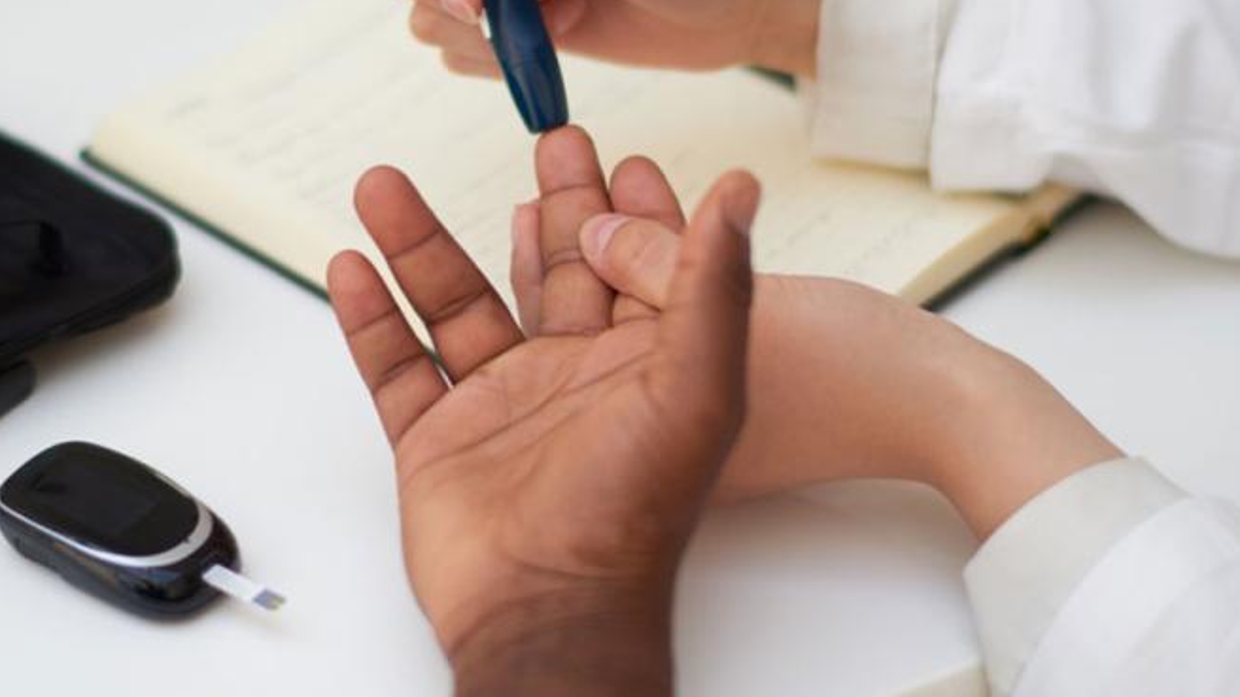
- What is the depth value of the black glucose meter at (121, 533)? A rough figure will do.
- 84 cm
- how long the black glucose meter at (121, 533) in real life
A rough figure will do.
- 9 cm
- Planning a pinch grasp on the black glucose meter at (121, 533): how wide is it? A rough figure will do.
- 4 cm
